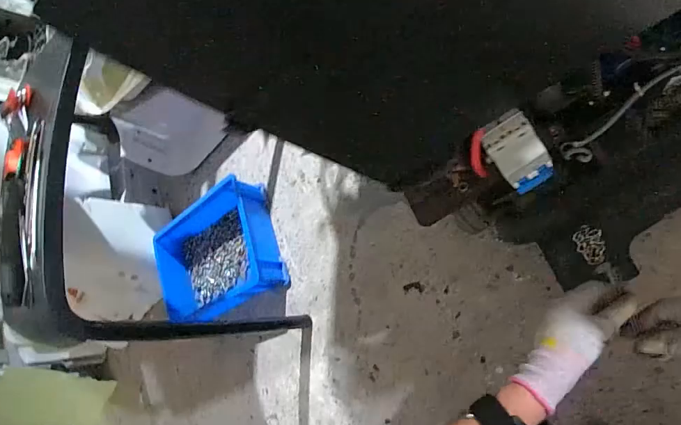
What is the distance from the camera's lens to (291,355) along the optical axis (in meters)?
0.726

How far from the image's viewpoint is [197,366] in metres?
0.888

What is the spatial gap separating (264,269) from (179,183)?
12.81 inches

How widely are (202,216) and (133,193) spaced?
239mm

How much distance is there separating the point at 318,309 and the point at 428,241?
0.227 m

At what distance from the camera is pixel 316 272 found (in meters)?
0.714

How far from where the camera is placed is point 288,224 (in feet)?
2.508

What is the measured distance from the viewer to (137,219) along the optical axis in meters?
0.905

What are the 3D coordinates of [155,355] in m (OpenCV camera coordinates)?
(-0.495, 0.355, 0.981)

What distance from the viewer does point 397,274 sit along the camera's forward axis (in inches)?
24.58

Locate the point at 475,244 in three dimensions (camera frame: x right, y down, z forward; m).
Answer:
(0.181, 0.044, 0.563)

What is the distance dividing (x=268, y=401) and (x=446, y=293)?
1.382 feet

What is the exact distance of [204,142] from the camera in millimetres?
877

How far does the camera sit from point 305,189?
2.479 feet

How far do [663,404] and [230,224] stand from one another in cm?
77.6

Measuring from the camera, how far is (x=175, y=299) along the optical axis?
0.824m

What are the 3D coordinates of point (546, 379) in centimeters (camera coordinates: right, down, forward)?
(15.3, 13.8, 29.6)

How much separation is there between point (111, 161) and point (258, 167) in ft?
1.323
